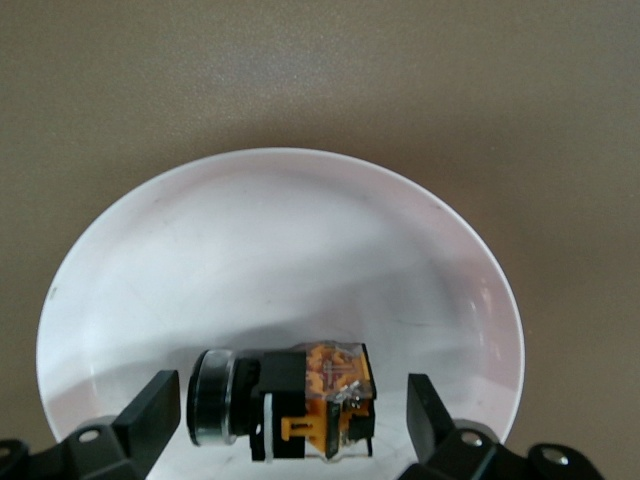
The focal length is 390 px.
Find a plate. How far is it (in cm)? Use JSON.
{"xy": [263, 247], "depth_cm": 14.9}
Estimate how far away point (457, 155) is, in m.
0.146
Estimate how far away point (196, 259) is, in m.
0.149
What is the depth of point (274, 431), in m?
0.135
